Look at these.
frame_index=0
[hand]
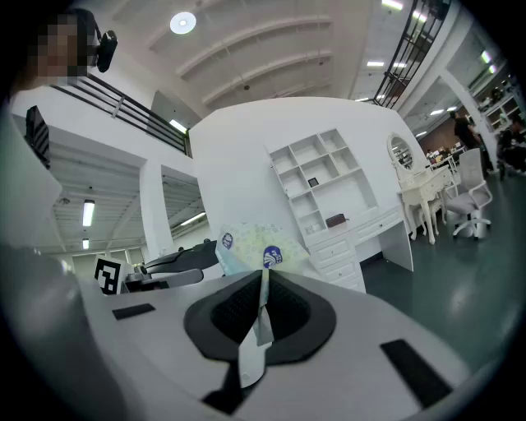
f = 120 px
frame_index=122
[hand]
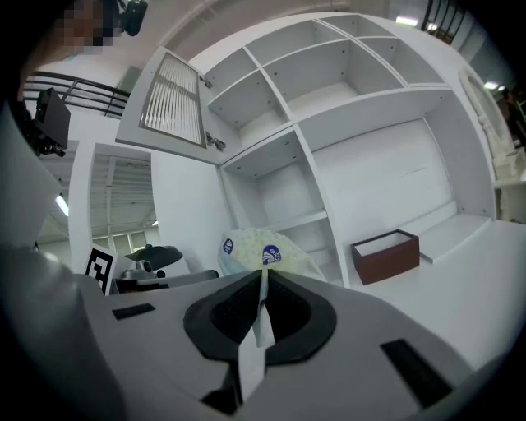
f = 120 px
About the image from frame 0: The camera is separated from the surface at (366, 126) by 140 cm.
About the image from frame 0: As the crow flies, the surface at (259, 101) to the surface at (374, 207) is 251 cm.
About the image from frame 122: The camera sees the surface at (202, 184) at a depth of 80 cm.
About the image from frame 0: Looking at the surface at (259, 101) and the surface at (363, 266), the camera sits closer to the surface at (363, 266).
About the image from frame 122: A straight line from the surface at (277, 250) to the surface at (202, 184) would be 83 cm long.
